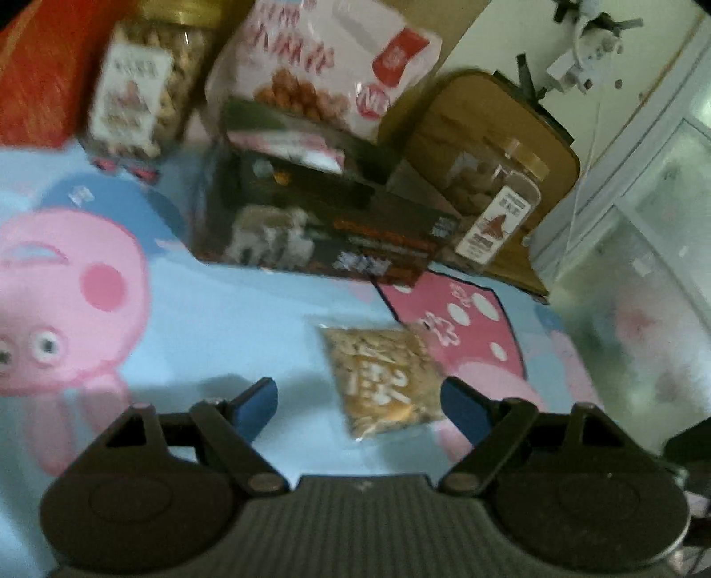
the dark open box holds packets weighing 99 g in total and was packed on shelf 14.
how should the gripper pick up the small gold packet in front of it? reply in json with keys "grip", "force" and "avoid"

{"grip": "pinch it by opposite edges", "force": "gentle", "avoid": "crushing the contents or tearing the wrapper"}

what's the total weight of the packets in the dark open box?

the packets in it weigh 99 g in total.

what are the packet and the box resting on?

they're on a light blue cloth printed with pink cartoon characters.

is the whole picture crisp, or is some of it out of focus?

some of it is out of focus, with the things at the back looking blurry.

What distance separates the cartoon bedsheet at (231, 311) from the camera? No need to be exact.

18 centimetres

